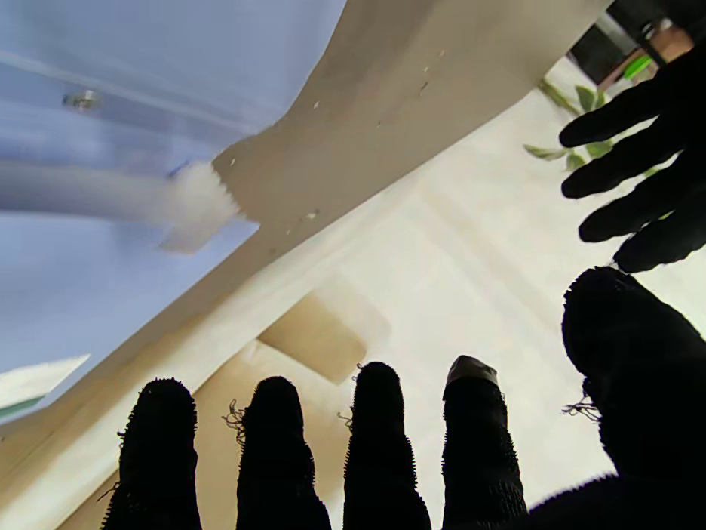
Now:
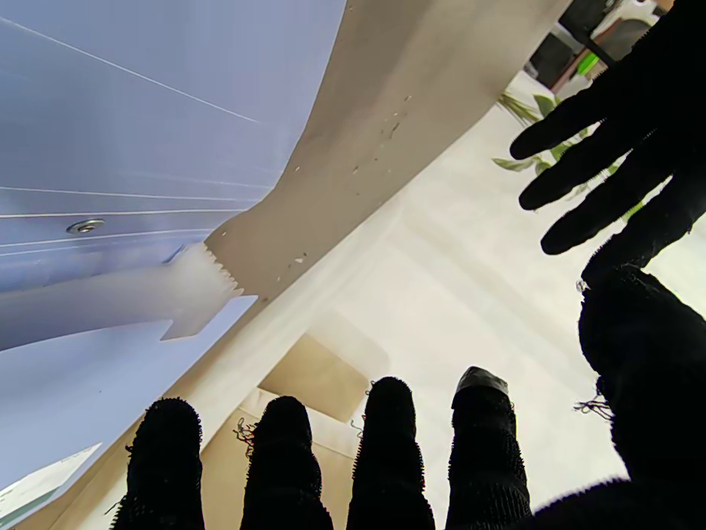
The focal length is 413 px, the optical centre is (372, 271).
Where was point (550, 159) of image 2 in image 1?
[584, 153]
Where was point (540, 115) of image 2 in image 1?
[579, 107]
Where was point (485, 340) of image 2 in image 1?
[487, 326]
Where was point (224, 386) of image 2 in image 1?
[222, 334]
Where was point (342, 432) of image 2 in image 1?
[334, 396]
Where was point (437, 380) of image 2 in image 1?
[435, 359]
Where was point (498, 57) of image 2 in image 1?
[542, 38]
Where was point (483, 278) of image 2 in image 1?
[496, 264]
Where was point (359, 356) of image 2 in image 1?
[361, 323]
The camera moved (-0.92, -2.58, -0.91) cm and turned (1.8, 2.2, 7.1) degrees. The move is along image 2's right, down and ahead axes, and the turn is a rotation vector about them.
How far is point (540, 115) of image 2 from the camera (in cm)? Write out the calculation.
Match in image 1: (579, 107)
Lens distortion: small
Corrected for the turn = (579, 107) rotated by (-1.8, -2.2, -7.1) degrees = (537, 102)
Parallax in y = 102 - 115 = -13 px
Pixels from centre = 102 - 271 = -169 px
Depth = (focal length * move down - pixels from centre * move ahead) / parallax = (413 * (-2.58) - (-169) * (-0.91)) / (-13) = (-1065.54 - 153.79) / (-13) = -1219.33 / (-13) = 93.8 cm
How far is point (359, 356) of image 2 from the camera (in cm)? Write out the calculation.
Match in image 1: (361, 323)
Lens distortion: small
Corrected for the turn = (361, 323) rotated by (-1.8, -2.2, -7.1) degrees = (352, 338)
Parallax in y = 338 - 356 = -18 px
Pixels from centre = 338 - 271 = 67 px
Depth = (focal length * move down - pixels from centre * move ahead) / parallax = (413 * (-2.58) - 67 * (-0.91)) / (-18) = (-1065.54 - (-60.97)) / (-18) = -1004.57 / (-18) = 55.8 cm
